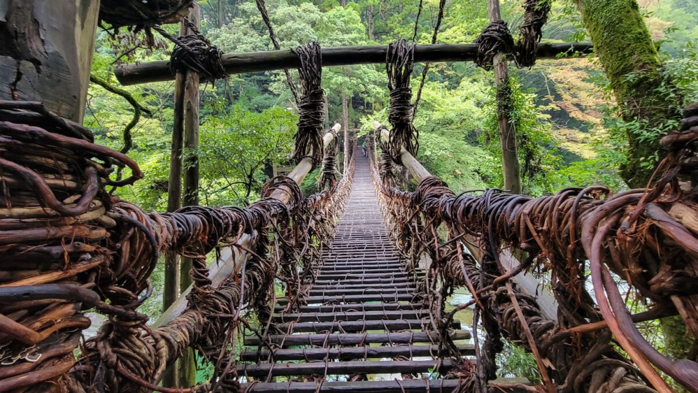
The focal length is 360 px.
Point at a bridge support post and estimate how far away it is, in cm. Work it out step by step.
Location: (179, 200)
Edges: (177, 385), (193, 7)
Size in the image = √((193 - 177)² + (385 - 7)²) = 378 px
Physical size ≈ 323.0 cm
Distance = focal length × physical size / size in the image = 360 × 323.0 / 378 = 307.6 cm
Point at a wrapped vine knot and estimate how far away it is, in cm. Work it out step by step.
Location: (310, 104)
Edges: (313, 41), (313, 166)
Size in the image = 166 - 41 = 125 px
Physical size ≈ 101.7 cm
Distance = focal length × physical size / size in the image = 360 × 101.7 / 125 = 292.9 cm
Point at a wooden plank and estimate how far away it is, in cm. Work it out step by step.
Location: (331, 60)
Edges: (114, 70), (589, 42)
Size in the image = √((589 - 114)² + (70 - 42)²) = 476 px
Physical size ≈ 395.2 cm
Distance = focal length × physical size / size in the image = 360 × 395.2 / 476 = 298.9 cm
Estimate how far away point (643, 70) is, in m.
2.75
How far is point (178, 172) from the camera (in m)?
3.11
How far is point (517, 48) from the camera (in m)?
3.11
